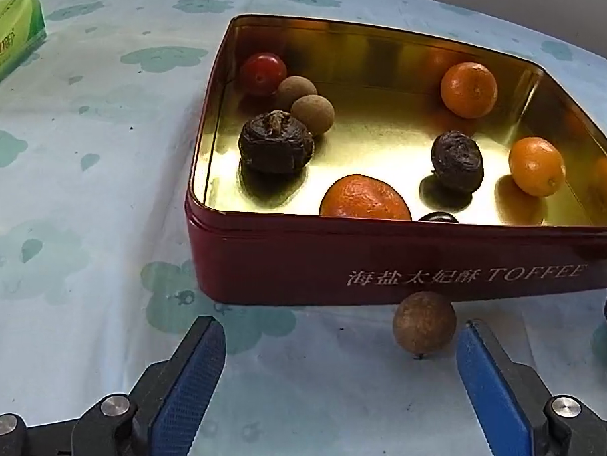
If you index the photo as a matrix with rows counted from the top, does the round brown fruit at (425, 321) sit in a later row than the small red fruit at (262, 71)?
Yes.

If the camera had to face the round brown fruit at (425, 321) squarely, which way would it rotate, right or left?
Right.

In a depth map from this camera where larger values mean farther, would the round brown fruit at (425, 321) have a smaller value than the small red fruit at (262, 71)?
Yes.

